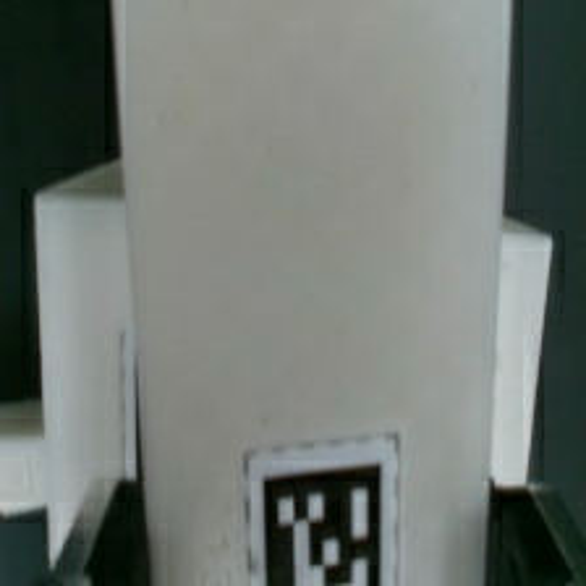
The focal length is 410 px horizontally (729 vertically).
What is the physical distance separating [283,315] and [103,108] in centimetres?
17.9

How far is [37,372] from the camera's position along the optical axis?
225 mm

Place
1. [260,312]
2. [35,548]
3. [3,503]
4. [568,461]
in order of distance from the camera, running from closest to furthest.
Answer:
[260,312], [3,503], [35,548], [568,461]

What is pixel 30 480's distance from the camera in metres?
0.199

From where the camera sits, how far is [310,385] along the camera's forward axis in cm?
7.4

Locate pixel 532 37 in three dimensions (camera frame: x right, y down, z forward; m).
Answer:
(0.132, -0.079, 0.232)

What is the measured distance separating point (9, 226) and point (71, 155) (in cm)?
3.9

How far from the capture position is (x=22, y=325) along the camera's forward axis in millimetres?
221

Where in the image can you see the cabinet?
(71,302)

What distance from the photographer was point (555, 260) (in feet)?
0.819

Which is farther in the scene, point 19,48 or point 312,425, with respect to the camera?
point 19,48

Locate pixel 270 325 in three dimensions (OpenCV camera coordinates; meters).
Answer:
(-0.005, 0.004, 0.072)

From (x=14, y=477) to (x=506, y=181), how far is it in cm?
27.4

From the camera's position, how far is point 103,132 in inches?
8.43

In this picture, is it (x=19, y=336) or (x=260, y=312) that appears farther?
(x=19, y=336)

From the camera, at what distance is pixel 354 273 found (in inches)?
2.85

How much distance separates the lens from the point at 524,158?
0.787ft

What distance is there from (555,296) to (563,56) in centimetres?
7.9
